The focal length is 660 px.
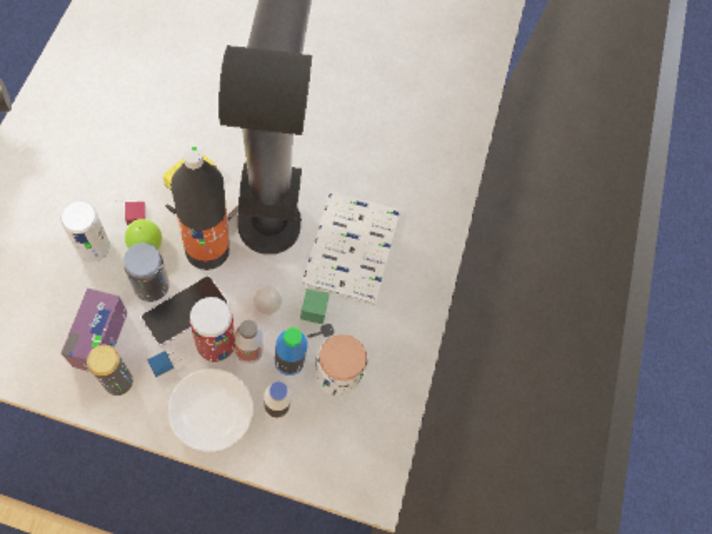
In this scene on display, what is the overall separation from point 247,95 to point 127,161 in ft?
2.143

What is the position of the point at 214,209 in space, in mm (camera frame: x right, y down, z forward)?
(-234, -95, 1079)

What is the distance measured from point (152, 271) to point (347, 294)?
37.1 cm

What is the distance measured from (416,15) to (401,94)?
23.0 centimetres

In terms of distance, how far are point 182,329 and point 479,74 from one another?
87.8 cm

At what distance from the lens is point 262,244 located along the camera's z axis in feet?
4.125

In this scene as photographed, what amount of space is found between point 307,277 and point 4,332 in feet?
1.906

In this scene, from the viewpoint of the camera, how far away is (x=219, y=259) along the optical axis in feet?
4.060

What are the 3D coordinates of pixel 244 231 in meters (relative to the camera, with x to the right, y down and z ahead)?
(-0.216, -0.069, 1.265)

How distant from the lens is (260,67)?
2.576 ft

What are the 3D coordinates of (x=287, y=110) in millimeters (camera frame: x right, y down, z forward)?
(-82, -184, 795)

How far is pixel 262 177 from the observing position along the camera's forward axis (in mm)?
1025

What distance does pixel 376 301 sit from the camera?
1.264 metres

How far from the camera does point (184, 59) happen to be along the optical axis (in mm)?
1474

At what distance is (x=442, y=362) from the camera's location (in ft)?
5.306

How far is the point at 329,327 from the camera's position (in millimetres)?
1235

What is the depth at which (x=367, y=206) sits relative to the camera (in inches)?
53.34
